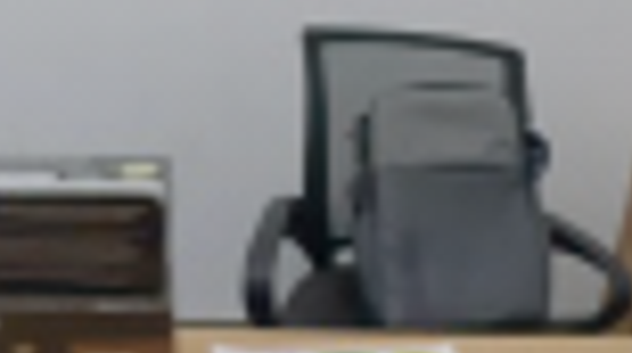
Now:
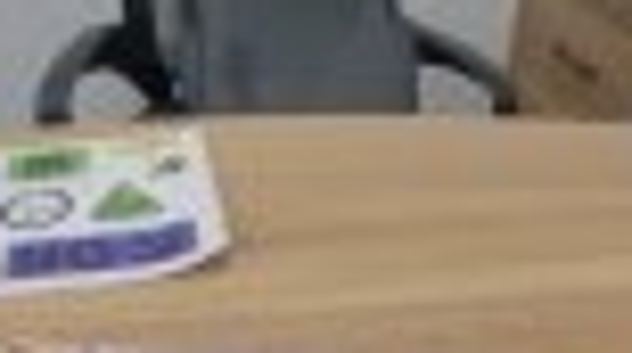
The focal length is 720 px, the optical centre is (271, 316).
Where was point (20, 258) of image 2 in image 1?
out of view
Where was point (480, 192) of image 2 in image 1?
out of view
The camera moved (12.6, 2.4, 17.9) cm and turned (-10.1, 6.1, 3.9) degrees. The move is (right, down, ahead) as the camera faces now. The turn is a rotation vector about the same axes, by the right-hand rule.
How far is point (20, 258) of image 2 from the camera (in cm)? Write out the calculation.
Match in image 1: out of view, so can't triangulate
Depth ≈ 31.6 cm
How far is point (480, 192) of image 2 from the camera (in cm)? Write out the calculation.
Match in image 1: out of view, so can't triangulate
Depth ≈ 38.5 cm
